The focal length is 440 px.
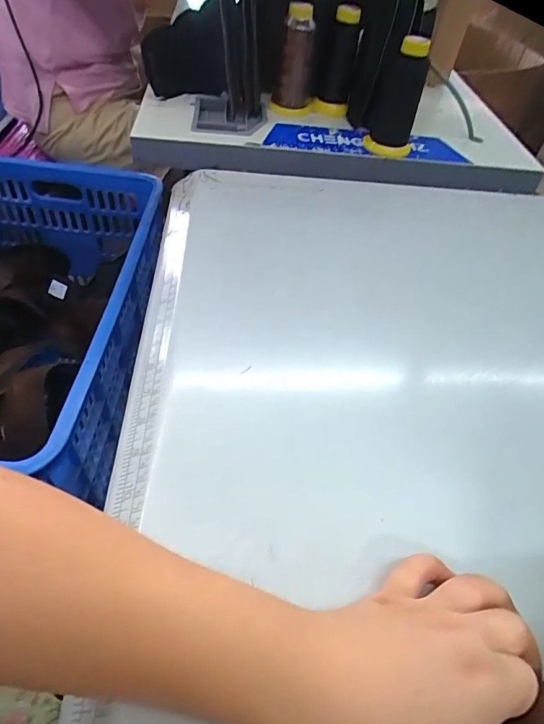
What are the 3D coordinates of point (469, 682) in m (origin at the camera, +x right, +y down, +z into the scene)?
(0.084, 0.136, 0.188)

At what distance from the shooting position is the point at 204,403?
138.2cm

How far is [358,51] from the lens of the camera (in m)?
0.603

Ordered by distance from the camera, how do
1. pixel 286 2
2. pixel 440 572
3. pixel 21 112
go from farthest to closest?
1. pixel 21 112
2. pixel 286 2
3. pixel 440 572

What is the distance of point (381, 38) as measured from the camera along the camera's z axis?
571 millimetres

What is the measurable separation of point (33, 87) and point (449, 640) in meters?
1.034

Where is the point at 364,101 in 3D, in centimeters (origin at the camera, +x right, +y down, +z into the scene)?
(12.4, -35.2, 59.9)

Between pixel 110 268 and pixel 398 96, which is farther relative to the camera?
pixel 110 268

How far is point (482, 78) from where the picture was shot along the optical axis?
4.132 feet

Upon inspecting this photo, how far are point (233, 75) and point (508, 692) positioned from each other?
671 millimetres

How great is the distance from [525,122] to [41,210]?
4.974 ft

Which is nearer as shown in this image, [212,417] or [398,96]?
[398,96]

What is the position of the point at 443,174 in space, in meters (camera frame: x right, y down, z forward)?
(0.225, -0.247, 0.584)

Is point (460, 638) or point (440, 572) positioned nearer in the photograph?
point (460, 638)

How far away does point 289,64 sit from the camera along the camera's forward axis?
0.585 meters

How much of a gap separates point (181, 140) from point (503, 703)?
578 mm

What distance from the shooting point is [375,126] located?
581 millimetres

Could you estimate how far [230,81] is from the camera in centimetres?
59.8

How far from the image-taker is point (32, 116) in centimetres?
87.2

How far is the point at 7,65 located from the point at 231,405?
95.6 cm

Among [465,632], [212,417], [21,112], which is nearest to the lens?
[465,632]

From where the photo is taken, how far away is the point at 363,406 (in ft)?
4.703

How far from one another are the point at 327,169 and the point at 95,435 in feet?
1.476
